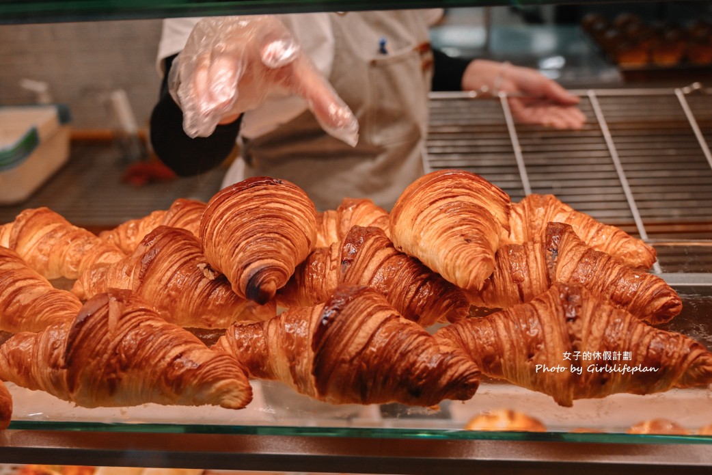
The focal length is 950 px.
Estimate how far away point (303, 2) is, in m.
0.665
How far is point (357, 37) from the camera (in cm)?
112.0
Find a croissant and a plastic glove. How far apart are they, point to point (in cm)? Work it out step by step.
Croissant: pixel (353, 354), depth ≈ 63.1 cm
Plastic glove: pixel (250, 75), depth ≈ 75.4 cm
Difference across the image ≈ 22.2 cm
Depth difference = 75.4 - 63.1 = 12.3 cm
Total distance = √(difference across the image² + depth difference²) = √(22.2² + 12.3²) = 25.4 cm
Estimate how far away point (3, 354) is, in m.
0.671
